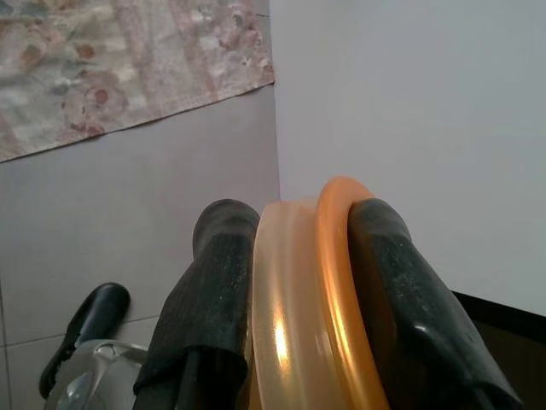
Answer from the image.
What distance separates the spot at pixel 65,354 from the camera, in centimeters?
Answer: 56.4 centimeters
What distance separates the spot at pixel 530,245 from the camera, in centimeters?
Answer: 30.4 centimeters
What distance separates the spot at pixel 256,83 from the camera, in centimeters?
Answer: 70.3 centimeters
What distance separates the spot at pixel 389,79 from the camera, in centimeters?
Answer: 43.3 centimeters
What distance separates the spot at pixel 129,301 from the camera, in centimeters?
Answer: 62.3 centimeters
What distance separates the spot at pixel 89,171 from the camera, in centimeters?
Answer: 58.8 centimeters
